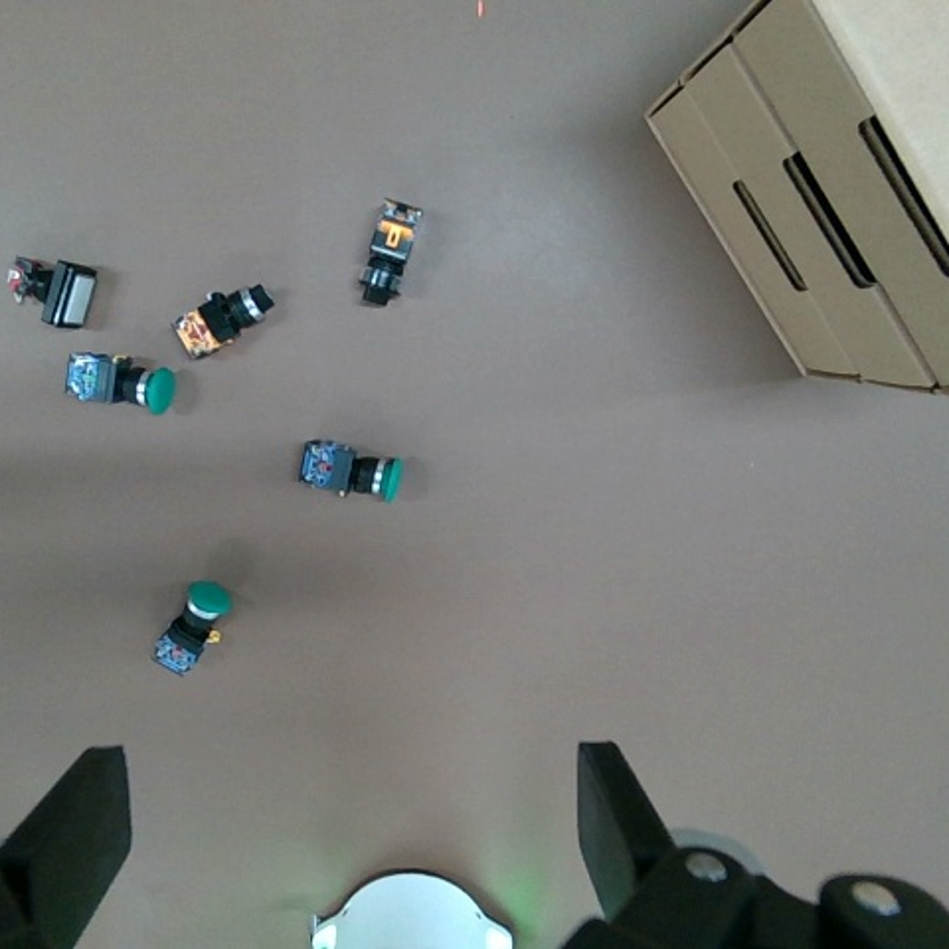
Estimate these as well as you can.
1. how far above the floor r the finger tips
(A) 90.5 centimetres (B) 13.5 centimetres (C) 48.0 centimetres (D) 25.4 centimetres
(C)
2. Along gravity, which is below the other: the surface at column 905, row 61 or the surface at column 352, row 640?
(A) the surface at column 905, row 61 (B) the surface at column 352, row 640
(B)
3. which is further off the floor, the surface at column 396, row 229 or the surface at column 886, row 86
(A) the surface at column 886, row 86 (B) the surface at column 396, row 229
(A)
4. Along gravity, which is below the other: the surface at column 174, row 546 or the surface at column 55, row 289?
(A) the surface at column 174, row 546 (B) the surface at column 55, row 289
(A)
